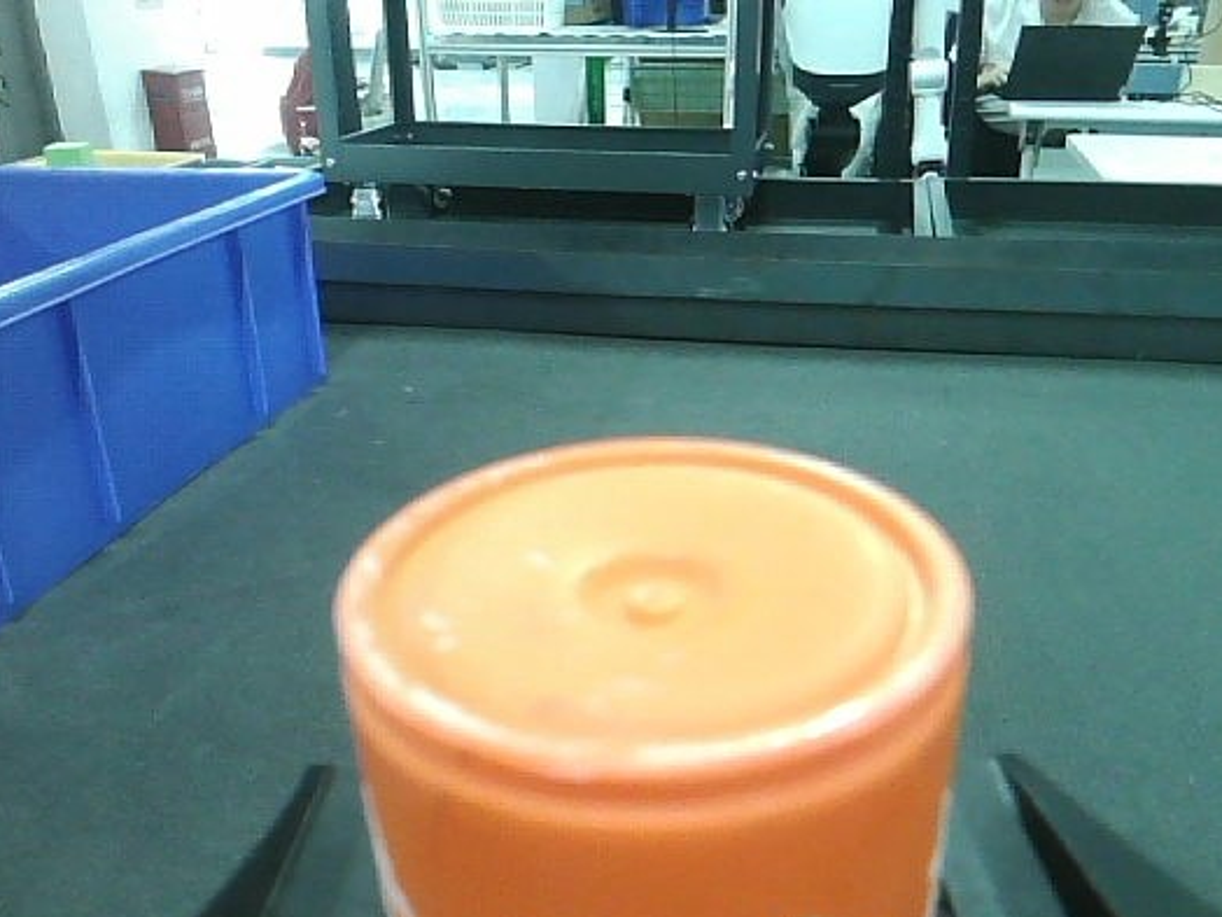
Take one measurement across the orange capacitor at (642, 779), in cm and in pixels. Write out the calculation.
Real size: about 4.1 cm
Edge pixels: (362, 779), (952, 779)
Size in the image = 952 - 362 = 590 px
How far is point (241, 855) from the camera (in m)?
0.47
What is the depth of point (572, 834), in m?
0.07
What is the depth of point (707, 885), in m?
0.07
